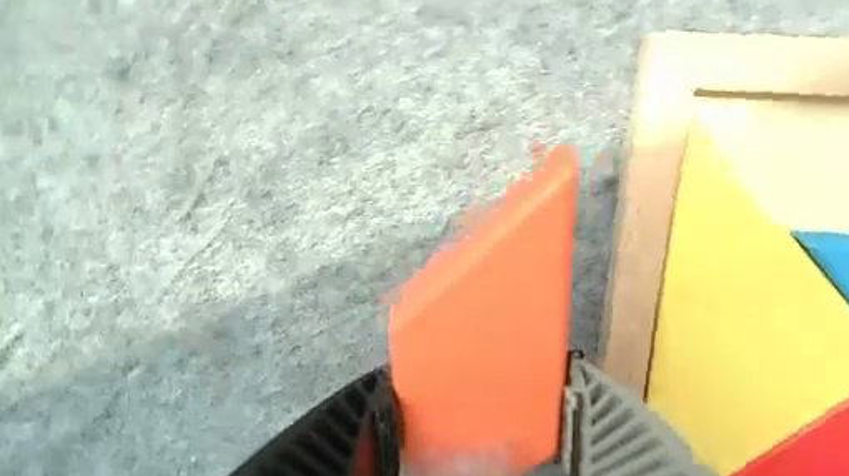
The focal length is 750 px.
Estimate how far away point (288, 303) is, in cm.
16.5
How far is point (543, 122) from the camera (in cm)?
14.9
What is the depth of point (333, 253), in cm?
16.1
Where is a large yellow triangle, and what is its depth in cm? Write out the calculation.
Location: (761, 348)
Edge pixels: (652, 367), (798, 246)
Apparent size = sqrt((798 - 652)^2 + (367 - 246)^2) = 190 px
Physical size ≈ 3.6 cm
Distance = focal length * physical size / apparent size = 750 * 3.6 / 190 = 14.2 cm
